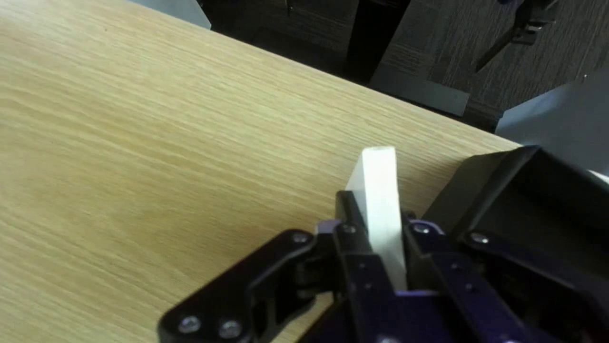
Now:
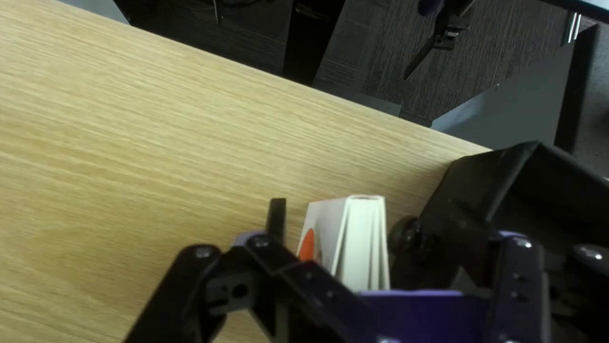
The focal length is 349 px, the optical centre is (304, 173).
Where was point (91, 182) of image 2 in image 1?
[180, 172]
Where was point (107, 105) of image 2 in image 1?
[195, 105]
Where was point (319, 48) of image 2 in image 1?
[386, 35]
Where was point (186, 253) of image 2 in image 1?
on the gripper
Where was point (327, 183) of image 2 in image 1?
hidden
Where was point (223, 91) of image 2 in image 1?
[295, 94]
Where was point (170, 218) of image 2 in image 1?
[244, 208]
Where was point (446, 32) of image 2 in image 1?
[527, 26]
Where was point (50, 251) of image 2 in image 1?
[147, 228]
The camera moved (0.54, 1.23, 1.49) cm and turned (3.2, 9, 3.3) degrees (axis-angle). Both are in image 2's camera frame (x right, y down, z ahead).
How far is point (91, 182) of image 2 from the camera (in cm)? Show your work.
Same point in image 1: (180, 172)
Lens distortion: small
With the camera's turn undone = (180, 172) rotated by (-3.2, -9, -3.3) degrees = (114, 202)
Shift in x = 114 - 91 = 23 px
Pixels from centre = 114 - 304 = -190 px
Depth = (focal length * move right - pixels from centre * move ahead) / shift = (349 * 0.54 - (-190) * 1.49) / 23 = (188.46 - (-283.1)) / 23 = 471.56 / 23 = 20.5 cm
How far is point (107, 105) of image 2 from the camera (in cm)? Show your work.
Same point in image 1: (195, 105)
Lens distortion: small
With the camera's turn undone = (195, 105) rotated by (-3.2, -9, -3.3) degrees = (129, 130)
Shift in y = 130 - 105 = 25 px
Pixels from centre = 130 - 173 = -43 px
Depth = (focal length * move down - pixels from centre * move ahead) / shift = (349 * 1.23 - (-43) * 1.49) / 25 = (429.27 - (-64.07)) / 25 = 493.34 / 25 = 19.7 cm
